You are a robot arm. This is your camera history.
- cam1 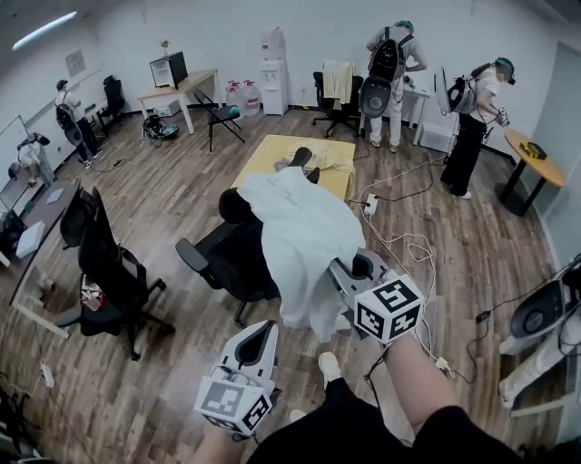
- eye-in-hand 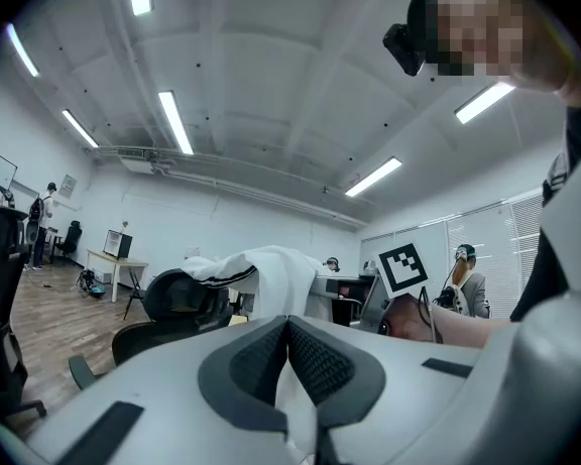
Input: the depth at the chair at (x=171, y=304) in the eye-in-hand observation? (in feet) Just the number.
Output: 1.1
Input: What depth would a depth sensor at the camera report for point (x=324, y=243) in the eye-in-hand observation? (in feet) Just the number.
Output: 13.8
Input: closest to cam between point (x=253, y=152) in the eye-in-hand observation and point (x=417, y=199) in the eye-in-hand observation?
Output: point (x=417, y=199) in the eye-in-hand observation
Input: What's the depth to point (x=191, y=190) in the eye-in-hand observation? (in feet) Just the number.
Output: 11.4
